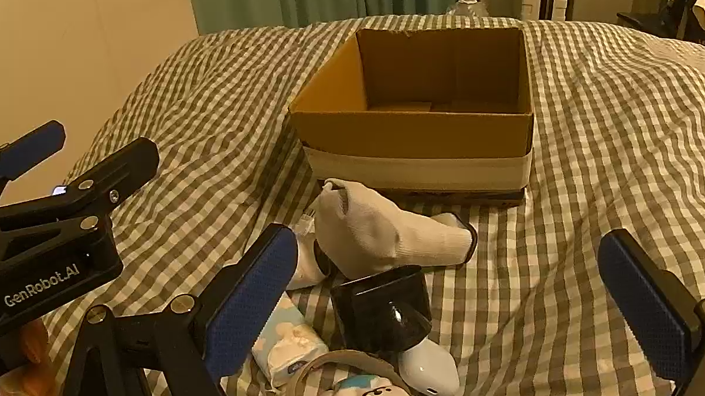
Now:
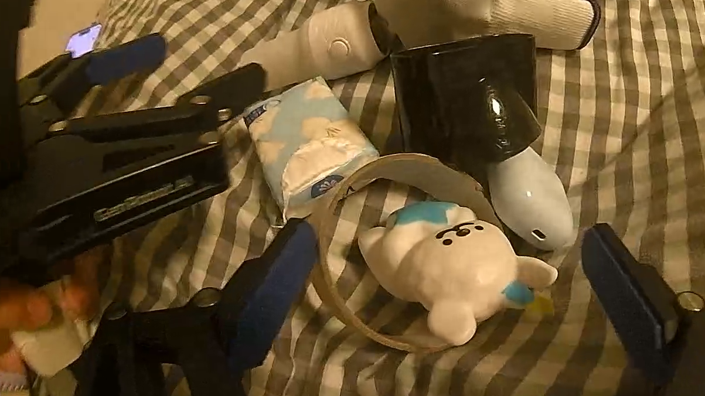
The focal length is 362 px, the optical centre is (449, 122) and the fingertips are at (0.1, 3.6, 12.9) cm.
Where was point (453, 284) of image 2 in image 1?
out of view
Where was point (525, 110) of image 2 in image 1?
[419, 317]
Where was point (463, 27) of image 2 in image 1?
[378, 262]
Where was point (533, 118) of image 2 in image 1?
[425, 321]
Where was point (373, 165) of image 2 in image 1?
[324, 356]
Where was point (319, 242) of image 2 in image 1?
out of view
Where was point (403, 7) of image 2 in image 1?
[336, 249]
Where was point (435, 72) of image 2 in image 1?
[356, 302]
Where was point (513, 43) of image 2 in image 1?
[407, 278]
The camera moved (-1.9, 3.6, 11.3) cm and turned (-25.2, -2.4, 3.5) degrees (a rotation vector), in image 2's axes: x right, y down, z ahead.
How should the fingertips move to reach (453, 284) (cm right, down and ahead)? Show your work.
Same point in image 1: out of view, so can't triangulate
Estimated depth ≈ 11.5 cm
Right of the camera ≈ 0.1 cm
Down from the camera ≈ 5.6 cm
From the fingertips = (right, down, depth) - fingertips = (0.1, 5.6, 11.5) - (0.1, 3.6, 12.9) = (0.0, 2.0, -1.4) cm
Between the fingers? maybe
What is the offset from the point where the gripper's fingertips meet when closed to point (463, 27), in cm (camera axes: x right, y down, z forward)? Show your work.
Same point in image 1: (378, 262)
Lens distortion: too large to triangulate
Estimated depth ≈ 18.1 cm
Right of the camera = (x - centre x) · depth / focal length = (463 - 449) · 18.1 / 362 = 0.7 cm
Down from the camera = (y - centre y) · depth / focal length = (27 - 122) · 18.1 / 362 = -4.8 cm
From the fingertips = (right, down, depth) - fingertips = (0.7, -4.8, 18.1) - (0.1, 3.6, 12.9) = (0.6, -8.4, 5.2) cm
Between the fingers? no
